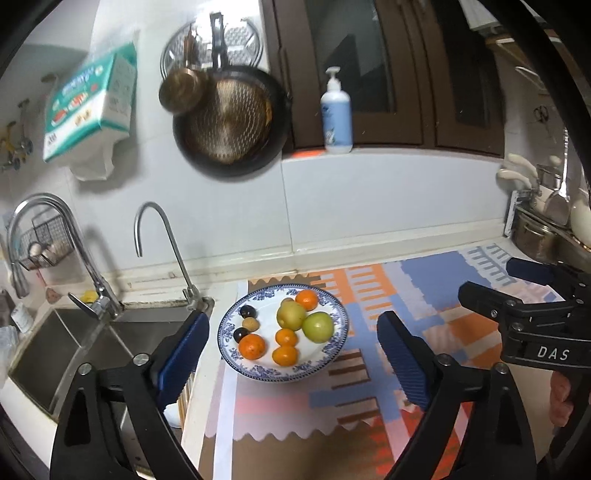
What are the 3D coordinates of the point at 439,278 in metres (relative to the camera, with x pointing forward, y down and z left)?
(0.415, 0.060, -0.315)

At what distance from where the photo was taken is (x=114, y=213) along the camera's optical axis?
16.88 inches

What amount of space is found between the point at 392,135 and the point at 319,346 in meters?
0.488

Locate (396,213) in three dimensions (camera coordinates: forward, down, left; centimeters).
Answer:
(48.5, -8.6, -24.1)

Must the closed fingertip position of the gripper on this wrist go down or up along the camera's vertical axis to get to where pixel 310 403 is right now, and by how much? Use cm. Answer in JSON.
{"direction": "down", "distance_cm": 16.1}

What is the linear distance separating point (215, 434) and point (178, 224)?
419 mm

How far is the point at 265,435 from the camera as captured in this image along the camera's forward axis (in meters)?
0.207

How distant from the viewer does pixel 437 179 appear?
1.464 ft

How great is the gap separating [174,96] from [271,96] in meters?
0.162

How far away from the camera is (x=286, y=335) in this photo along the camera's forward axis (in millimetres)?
321

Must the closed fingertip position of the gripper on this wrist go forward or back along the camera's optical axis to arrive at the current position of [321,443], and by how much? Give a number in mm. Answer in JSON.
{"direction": "forward", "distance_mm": 61}

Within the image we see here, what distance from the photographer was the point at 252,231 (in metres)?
0.483

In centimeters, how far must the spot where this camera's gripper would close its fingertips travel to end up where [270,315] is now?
28.2

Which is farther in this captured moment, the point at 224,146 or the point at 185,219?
the point at 185,219

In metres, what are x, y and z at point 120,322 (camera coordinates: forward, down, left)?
(0.428, 0.179, 0.432)

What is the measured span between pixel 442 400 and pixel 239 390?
0.961 feet

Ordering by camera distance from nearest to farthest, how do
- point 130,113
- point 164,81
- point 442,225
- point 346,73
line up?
point 164,81 → point 130,113 → point 346,73 → point 442,225

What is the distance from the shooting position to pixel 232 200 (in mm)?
446

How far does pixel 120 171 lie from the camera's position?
0.383 metres

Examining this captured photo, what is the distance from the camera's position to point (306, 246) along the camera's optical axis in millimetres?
509

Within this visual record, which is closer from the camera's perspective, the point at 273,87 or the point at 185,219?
the point at 273,87

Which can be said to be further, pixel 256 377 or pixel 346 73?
pixel 346 73

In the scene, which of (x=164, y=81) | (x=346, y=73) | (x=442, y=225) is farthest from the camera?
(x=442, y=225)

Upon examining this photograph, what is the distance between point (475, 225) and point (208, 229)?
28.49 inches

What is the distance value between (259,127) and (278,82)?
100 mm

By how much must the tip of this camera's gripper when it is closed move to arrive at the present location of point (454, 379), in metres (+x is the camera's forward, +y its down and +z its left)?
(-0.077, 0.009, -0.056)

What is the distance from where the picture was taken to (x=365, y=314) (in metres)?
0.373
